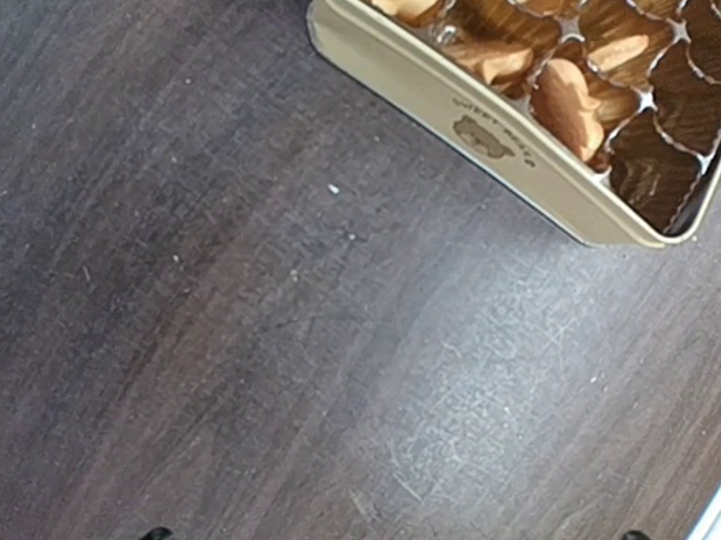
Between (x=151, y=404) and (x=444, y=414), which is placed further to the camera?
(x=444, y=414)

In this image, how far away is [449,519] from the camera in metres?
0.241

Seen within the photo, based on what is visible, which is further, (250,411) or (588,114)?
(250,411)

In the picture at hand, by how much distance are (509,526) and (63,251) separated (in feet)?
0.797

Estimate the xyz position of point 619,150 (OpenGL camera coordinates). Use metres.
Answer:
(0.113, 0.053, -0.220)

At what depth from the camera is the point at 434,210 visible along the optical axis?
236 millimetres

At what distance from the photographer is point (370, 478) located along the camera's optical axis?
234 mm

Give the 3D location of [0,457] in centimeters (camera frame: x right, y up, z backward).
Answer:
(-16.5, -8.3, -20.6)

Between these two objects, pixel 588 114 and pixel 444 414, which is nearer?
pixel 588 114

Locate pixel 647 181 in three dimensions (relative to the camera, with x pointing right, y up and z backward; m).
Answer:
(0.126, 0.040, -0.218)

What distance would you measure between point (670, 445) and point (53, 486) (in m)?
0.315

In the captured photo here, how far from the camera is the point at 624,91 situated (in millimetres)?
195

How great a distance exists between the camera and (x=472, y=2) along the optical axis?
0.640 ft

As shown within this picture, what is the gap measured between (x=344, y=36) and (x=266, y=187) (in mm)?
69

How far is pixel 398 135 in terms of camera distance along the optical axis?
0.764 feet

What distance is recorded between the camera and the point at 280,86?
224 millimetres

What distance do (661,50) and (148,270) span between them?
0.777ft

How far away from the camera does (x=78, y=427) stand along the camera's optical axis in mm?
213

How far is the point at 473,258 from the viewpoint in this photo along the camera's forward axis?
0.786ft

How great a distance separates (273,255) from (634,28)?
7.19 inches

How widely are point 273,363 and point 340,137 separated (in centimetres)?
9.9
